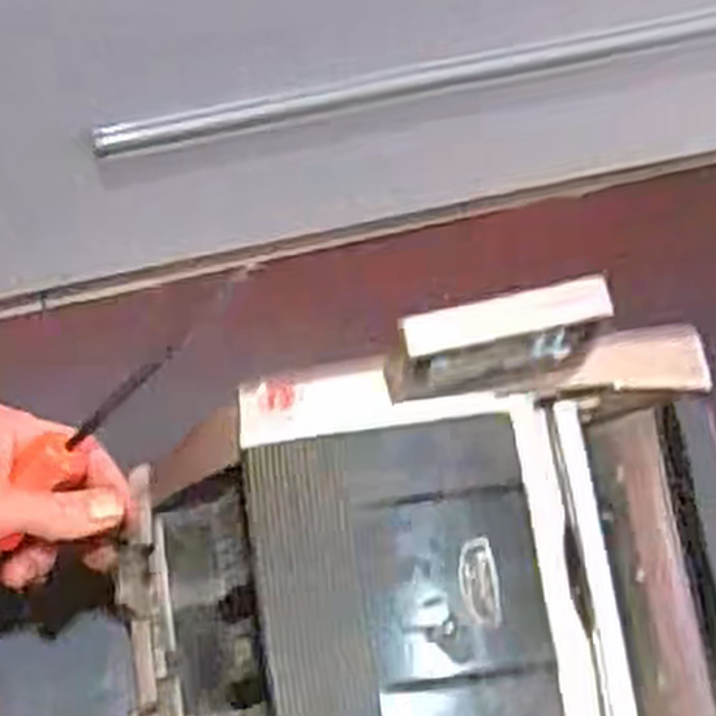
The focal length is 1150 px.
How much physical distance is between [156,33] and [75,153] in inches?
5.90

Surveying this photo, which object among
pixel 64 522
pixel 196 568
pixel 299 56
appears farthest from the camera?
pixel 299 56

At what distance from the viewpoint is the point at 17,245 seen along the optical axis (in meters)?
1.267

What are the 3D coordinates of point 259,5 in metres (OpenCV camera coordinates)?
(-0.096, -0.324, 1.133)

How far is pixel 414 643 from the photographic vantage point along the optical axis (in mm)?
515

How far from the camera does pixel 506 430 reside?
0.538 metres

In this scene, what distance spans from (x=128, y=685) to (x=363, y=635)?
0.656 feet

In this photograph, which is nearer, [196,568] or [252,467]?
[252,467]

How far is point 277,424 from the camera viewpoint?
555mm

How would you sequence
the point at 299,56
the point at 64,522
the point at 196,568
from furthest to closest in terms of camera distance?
the point at 299,56
the point at 196,568
the point at 64,522

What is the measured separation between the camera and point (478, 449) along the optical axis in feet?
1.762

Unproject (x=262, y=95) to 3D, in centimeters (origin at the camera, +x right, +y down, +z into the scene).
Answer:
(-10.0, -26.1, 121.5)

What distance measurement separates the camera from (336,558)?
0.529m

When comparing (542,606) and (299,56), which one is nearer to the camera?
(542,606)

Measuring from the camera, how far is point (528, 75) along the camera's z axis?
4.266ft

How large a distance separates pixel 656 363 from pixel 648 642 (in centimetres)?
13.4

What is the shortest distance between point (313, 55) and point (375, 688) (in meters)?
0.818

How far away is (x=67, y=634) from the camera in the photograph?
653 millimetres

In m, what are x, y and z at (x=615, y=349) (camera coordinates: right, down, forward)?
(0.123, -0.002, 0.578)

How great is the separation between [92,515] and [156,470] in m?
0.158

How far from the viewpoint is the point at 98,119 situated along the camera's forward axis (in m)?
1.165

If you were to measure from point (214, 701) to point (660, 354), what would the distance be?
0.295 meters
